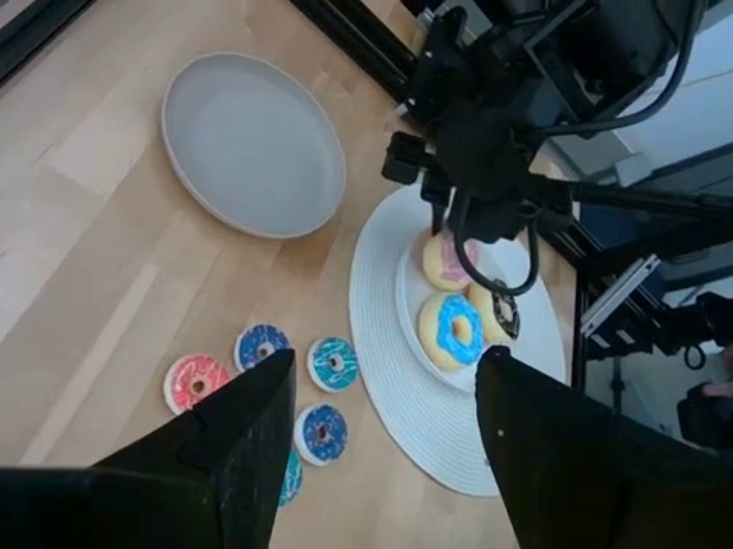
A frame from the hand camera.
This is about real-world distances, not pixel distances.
As the crow flies, the point at <394, 462> to the point at <64, 327> is 30.6 cm.
As the crow flies, the point at <329, 179> to the point at <130, 404> is 28.9 cm.
As the crow flies, the point at <419, 418> to the point at <710, 154> is 188.8 cm.
The nearer to the camera, of the point at <509, 377> and the point at <64, 327>, is the point at <509, 377>.
Relative to the camera, the point at <419, 418> sits at a depth of 49.4 cm.
